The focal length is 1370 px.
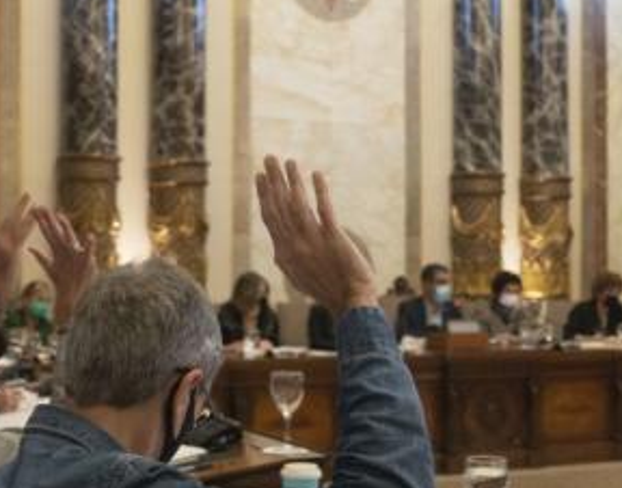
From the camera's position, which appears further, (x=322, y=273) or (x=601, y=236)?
(x=601, y=236)

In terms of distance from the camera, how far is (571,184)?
520 inches

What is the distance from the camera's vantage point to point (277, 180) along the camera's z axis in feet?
6.20

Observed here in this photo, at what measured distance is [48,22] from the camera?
11757 mm

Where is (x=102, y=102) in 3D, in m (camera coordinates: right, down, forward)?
(-1.69, -1.15, 11.39)

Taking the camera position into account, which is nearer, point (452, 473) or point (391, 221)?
point (452, 473)

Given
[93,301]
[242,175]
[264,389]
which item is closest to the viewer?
[93,301]

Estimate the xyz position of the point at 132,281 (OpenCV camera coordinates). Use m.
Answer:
(-0.23, 0.05, 1.78)

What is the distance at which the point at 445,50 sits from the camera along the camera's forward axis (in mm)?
13025

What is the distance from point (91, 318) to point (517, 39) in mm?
11831

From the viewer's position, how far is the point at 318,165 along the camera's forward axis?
12.5 m

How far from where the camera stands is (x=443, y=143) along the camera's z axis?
13.0 metres

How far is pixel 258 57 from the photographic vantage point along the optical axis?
12.3 metres

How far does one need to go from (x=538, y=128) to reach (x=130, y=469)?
459 inches

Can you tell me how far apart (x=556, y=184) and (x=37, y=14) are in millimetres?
4940

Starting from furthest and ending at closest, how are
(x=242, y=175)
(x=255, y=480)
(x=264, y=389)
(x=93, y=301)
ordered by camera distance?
1. (x=242, y=175)
2. (x=264, y=389)
3. (x=255, y=480)
4. (x=93, y=301)

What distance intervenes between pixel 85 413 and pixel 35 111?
10195 millimetres

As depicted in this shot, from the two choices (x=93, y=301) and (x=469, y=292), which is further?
(x=469, y=292)

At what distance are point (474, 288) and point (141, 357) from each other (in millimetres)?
11124

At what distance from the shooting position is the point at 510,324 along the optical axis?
33.3 feet

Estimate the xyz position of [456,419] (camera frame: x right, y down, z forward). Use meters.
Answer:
(0.88, 1.06, 8.17)

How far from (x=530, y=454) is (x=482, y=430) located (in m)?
0.37

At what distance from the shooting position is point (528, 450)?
8.36m
